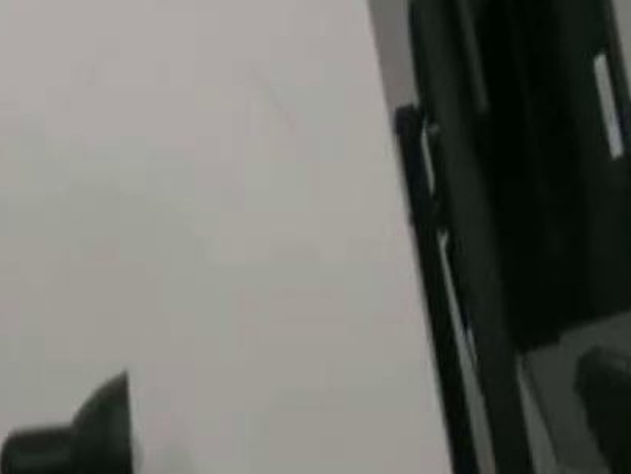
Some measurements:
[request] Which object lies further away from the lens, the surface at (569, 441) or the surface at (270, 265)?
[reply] The surface at (569, 441) is further.
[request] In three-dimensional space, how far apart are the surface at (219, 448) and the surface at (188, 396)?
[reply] Somewhere around 5.8 cm.
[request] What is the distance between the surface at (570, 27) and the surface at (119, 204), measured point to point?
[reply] 51.9 cm or so.
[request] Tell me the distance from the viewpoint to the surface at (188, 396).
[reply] Its depth is about 86.9 cm.
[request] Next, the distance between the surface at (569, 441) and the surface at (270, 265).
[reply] About 146.6 cm apart.
